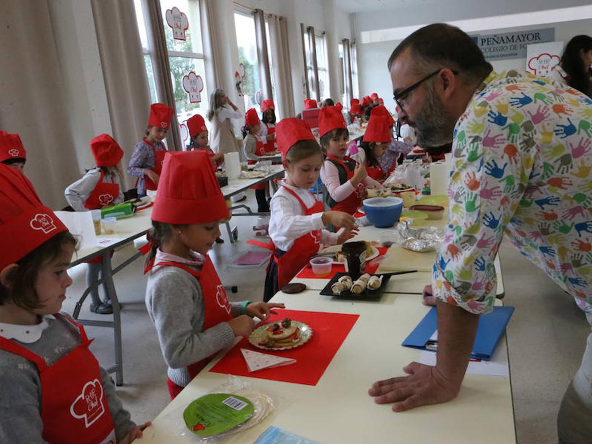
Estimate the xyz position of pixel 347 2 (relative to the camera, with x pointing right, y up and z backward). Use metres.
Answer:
(1.39, 5.92, -12.21)

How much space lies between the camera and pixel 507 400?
930 millimetres

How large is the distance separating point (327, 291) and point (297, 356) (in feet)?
1.23

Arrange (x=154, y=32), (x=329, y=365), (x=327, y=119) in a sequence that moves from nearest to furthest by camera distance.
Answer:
(x=329, y=365), (x=327, y=119), (x=154, y=32)

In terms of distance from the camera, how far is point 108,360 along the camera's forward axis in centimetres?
277

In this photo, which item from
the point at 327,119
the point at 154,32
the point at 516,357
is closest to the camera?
the point at 516,357

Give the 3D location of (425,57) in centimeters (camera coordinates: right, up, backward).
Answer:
(30, 38, -103)

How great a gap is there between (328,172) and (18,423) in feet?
7.94

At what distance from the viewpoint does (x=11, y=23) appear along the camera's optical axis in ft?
13.2

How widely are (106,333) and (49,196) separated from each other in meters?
1.90

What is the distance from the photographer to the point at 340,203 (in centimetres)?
302

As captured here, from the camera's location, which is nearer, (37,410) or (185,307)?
(37,410)

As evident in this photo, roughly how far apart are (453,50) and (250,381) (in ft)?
2.95

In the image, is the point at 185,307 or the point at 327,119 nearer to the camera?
the point at 185,307

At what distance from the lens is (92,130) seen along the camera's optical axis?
185 inches

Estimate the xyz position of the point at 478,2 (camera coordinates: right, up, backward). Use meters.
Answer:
(5.18, 6.22, -12.74)

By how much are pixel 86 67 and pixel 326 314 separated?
4371 mm

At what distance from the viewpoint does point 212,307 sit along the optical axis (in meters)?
1.32

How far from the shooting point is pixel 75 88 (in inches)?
183

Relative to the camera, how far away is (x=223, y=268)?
13.6ft

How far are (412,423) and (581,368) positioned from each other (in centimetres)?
48

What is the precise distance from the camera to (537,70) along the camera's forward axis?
490 inches

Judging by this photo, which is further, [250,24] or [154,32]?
[250,24]
